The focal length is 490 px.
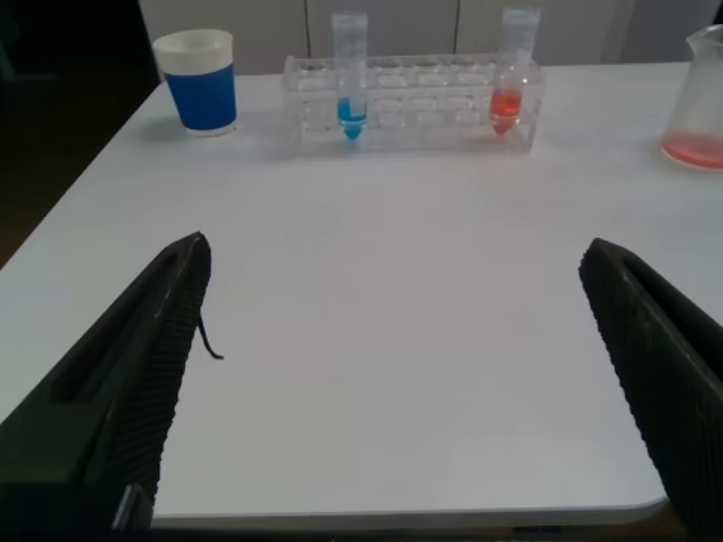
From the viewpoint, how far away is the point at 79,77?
2925mm

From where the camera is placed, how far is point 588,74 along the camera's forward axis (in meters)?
0.636

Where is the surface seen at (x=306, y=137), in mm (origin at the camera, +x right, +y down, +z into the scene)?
(-56, -134, 489)

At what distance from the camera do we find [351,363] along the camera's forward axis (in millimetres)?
283

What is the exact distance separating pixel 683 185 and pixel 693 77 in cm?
9.4

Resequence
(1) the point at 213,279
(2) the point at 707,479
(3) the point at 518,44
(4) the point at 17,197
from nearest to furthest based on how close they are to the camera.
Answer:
(2) the point at 707,479 < (1) the point at 213,279 < (3) the point at 518,44 < (4) the point at 17,197

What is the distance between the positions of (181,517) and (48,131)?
271.9 cm

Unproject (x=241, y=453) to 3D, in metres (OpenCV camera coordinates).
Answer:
(-0.060, 0.091, 0.241)

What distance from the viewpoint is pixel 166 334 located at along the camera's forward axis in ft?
0.278

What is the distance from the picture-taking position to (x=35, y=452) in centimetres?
6.0

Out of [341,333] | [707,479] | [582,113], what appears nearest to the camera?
[707,479]

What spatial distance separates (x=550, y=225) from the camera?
387mm

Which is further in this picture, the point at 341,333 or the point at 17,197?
the point at 17,197

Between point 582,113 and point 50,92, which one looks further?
point 50,92

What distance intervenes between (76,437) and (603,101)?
2.094ft

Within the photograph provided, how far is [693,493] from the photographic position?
0.075 m

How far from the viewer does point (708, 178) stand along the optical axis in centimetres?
43.7

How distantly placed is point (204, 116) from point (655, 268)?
1.418ft

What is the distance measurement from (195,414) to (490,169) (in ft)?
1.092

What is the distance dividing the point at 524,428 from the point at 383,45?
1.272m

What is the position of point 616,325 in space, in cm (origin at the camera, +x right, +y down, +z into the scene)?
(5.1, 1.1, 9.7)

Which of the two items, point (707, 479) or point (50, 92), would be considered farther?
point (50, 92)

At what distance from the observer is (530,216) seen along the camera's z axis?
0.397 meters
